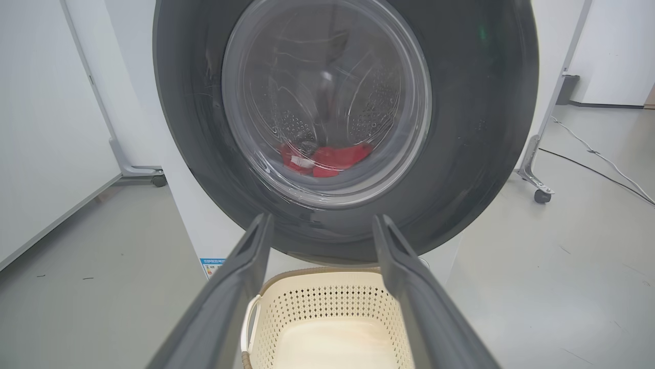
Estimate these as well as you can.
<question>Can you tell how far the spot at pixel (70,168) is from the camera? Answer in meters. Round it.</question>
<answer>0.81 meters</answer>
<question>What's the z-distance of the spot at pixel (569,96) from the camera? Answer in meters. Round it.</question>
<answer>2.39 meters</answer>
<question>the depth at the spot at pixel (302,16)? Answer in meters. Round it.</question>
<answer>0.35 meters</answer>
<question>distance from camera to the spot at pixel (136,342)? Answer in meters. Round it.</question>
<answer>0.50 meters</answer>
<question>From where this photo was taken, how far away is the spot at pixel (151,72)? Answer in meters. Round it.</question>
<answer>0.36 meters</answer>
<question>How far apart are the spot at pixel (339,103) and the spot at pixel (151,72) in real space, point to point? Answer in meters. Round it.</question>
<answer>0.29 meters</answer>
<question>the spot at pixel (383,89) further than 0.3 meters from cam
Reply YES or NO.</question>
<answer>YES</answer>
